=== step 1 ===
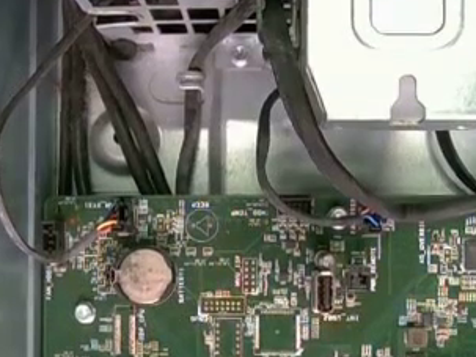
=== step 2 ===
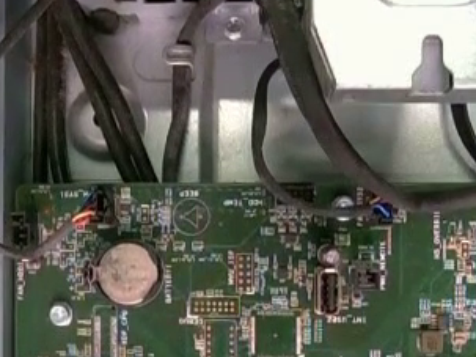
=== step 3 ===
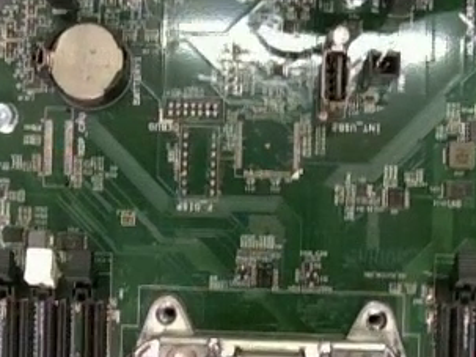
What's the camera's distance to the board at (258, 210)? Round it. 17 centimeters
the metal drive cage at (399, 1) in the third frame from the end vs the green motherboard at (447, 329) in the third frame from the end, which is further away the green motherboard
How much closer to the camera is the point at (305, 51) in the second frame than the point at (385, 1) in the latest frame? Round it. 4 centimeters
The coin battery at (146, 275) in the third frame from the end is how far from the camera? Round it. 22 centimeters
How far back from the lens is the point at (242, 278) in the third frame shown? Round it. 17 centimeters
